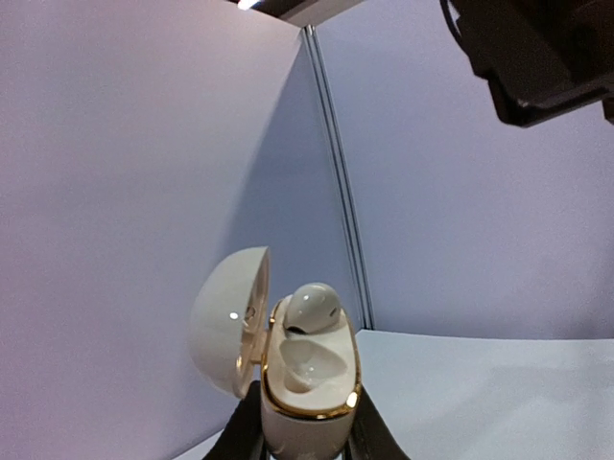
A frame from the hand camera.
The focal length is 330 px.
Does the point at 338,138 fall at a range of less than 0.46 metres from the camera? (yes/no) no
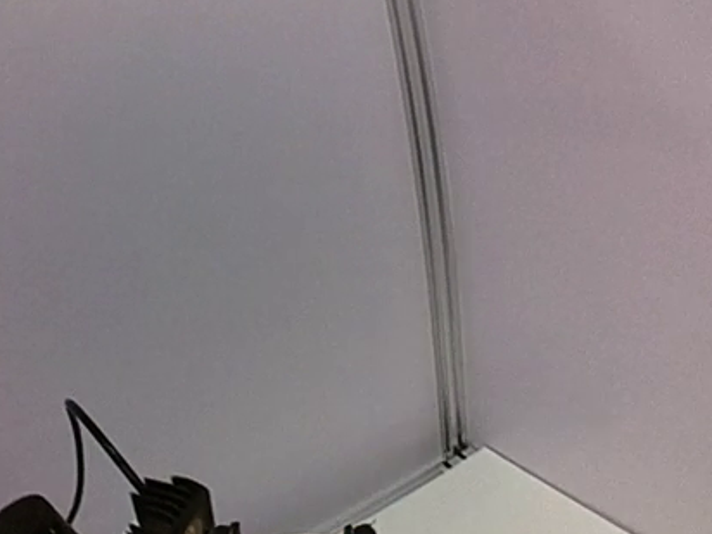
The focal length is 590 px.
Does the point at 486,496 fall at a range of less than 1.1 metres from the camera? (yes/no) yes
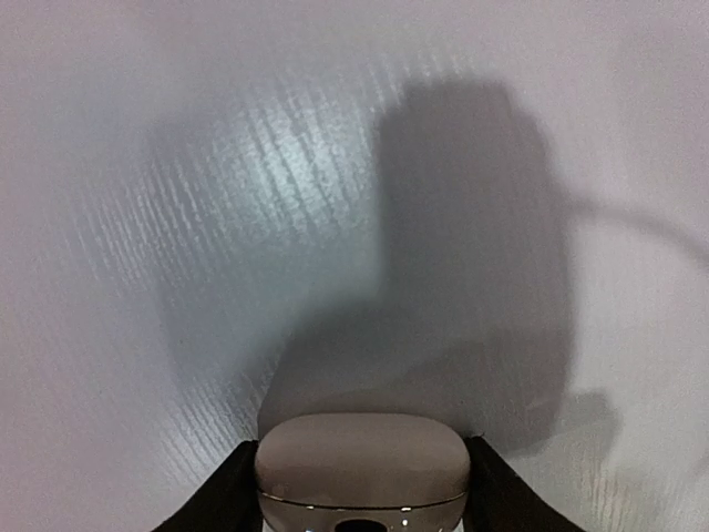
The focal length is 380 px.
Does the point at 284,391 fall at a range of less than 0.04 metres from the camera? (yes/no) no
